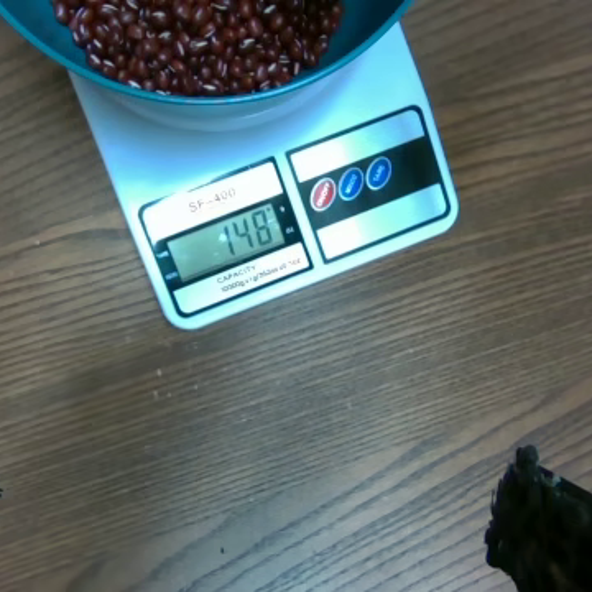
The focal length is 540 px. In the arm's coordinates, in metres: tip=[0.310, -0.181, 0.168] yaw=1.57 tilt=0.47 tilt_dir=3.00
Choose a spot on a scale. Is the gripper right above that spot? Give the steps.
Scale: pixel (270, 204)
Going straight down, the gripper lands at: (224, 368)
Error right in the image ≈ 0.020 m
Error up in the image ≈ 0.079 m
Image right, in the arm's axes = (cos(yaw), sin(yaw)) = (cos(1.57), sin(1.57)) = (0.001, 1.000)
Image up, in the arm's axes = (-sin(yaw), cos(yaw)) = (-1.000, 0.001)
Move = error right · image right + error up · image up = 0.020 · (0.001, 1.000) + 0.079 · (-1.000, 0.001) = (-0.079, 0.020) m
Goal = tip + move = (0.310, -0.181) + (-0.079, 0.020) = (0.231, -0.161) m
Distance to move = √((-0.079)² + 0.020²) = 0.081 m
Lined up (within 0.02 m)? 0.081 ≥ 0.02, so no
